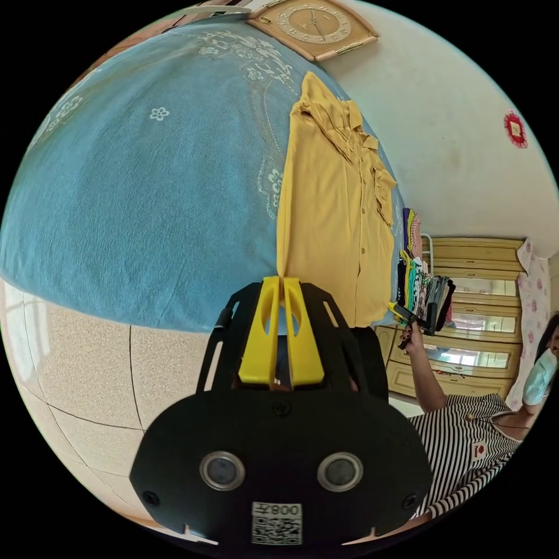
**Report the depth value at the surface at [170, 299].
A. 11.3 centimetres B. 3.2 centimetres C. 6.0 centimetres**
A.

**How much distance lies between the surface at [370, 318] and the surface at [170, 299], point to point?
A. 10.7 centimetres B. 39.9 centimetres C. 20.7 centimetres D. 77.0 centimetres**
B.

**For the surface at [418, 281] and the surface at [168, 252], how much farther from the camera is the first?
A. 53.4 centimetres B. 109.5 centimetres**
A.

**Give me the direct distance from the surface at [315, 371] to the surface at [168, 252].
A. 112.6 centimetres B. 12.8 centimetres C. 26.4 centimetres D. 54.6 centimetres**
B.

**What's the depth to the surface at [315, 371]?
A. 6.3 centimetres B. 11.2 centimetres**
A.

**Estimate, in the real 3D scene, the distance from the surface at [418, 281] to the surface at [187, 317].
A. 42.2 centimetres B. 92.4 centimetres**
B.

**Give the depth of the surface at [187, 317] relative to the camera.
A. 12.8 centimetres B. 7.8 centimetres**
A.

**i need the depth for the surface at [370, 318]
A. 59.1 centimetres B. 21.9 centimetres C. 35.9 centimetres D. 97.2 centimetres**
C.

